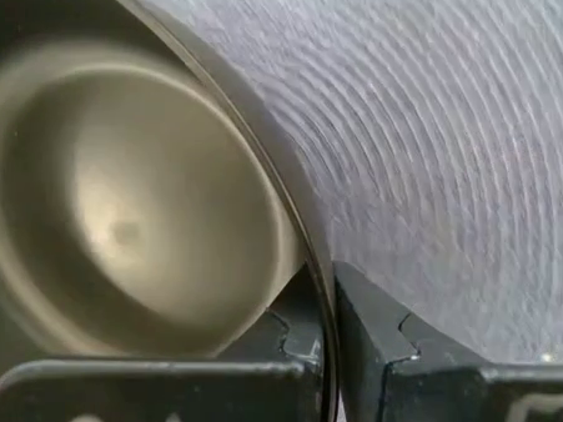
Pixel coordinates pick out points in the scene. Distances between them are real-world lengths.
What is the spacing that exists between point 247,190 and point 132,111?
0.045 m

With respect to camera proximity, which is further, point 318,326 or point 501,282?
point 501,282

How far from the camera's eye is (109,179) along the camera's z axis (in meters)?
0.139

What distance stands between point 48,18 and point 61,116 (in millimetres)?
31

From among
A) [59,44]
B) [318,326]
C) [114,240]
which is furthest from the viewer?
[114,240]

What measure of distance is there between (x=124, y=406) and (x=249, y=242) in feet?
0.331

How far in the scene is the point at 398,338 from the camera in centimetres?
6.5

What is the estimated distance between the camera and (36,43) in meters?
0.122

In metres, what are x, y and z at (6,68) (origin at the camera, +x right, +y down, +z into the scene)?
(-0.086, -0.045, 0.127)

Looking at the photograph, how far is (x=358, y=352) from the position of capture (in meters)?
0.074

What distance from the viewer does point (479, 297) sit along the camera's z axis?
0.152 meters

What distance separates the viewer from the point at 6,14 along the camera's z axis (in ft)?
0.385

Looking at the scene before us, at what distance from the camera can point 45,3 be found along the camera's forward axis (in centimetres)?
11.5

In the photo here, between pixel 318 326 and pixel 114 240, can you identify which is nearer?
pixel 318 326

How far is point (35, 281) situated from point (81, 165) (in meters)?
0.049

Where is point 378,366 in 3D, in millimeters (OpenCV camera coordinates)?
(15, 24, 62)

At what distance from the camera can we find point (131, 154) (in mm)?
136

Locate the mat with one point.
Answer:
(472, 170)
